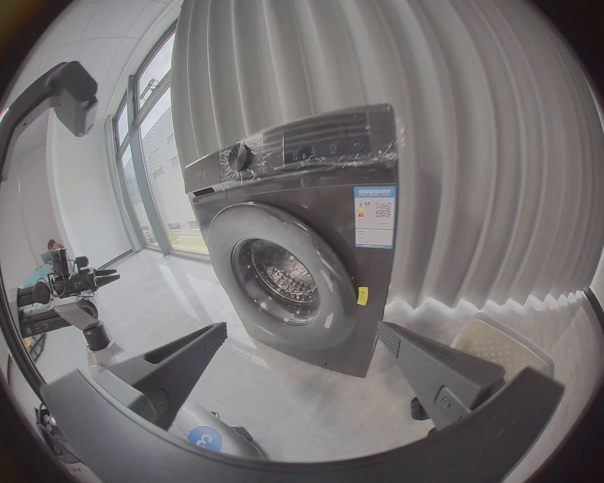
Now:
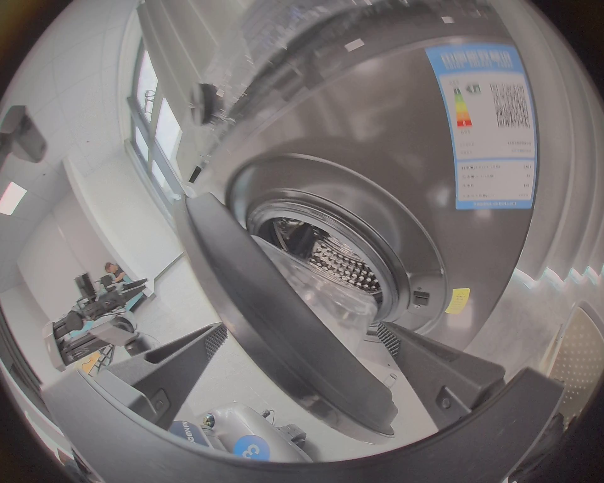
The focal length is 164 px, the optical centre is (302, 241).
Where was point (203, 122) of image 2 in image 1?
[239, 170]
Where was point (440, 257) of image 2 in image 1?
[350, 269]
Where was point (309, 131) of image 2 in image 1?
[300, 203]
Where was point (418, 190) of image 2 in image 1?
[340, 238]
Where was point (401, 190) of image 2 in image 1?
[333, 237]
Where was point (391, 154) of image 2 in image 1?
[332, 222]
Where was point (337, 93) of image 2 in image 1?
[317, 193]
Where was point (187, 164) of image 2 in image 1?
[201, 181]
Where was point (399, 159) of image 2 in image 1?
[334, 224]
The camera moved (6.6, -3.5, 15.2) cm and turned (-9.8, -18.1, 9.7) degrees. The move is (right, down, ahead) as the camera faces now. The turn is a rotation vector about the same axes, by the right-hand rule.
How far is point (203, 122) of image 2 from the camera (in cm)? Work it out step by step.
Same point in image 1: (239, 170)
Lens distortion: too large to triangulate
Depth by eye ≈ 16.3 cm
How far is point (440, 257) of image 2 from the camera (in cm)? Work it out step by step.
Same point in image 1: (350, 269)
Lens distortion: too large to triangulate
Depth by eye ≈ 12.5 cm
